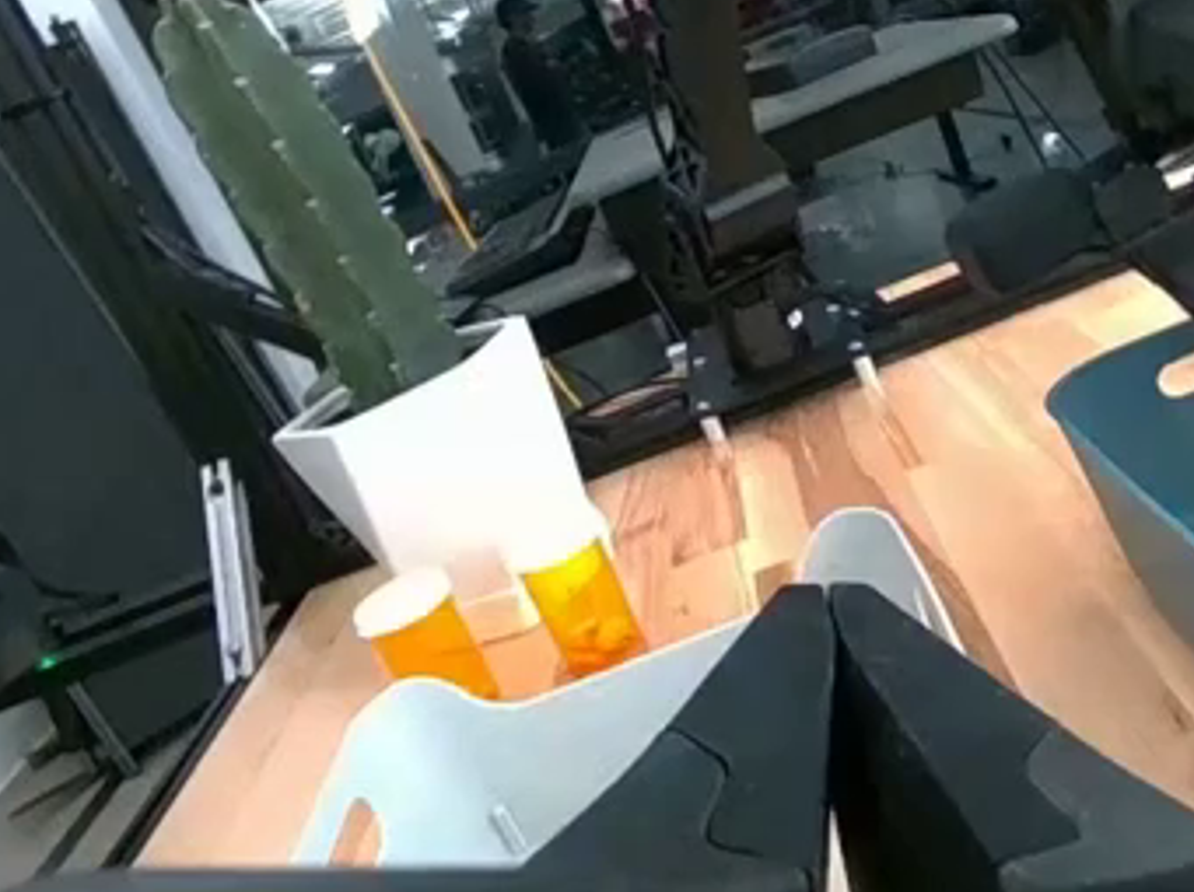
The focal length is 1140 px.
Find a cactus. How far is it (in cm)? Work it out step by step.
Position in the image: (267, 134)
Opposite edges: (240, 219), (352, 154)
Size in pixels = sqrt((352 - 240)^2 + (219 - 154)^2) = 129 px
Actual size ≈ 6.6 cm
Depth = focal length * actual size / size in pixels = 1140 * 6.6 / 129 = 58.3 cm
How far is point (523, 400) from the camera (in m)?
0.599
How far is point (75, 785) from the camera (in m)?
2.586
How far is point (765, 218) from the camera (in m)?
0.701
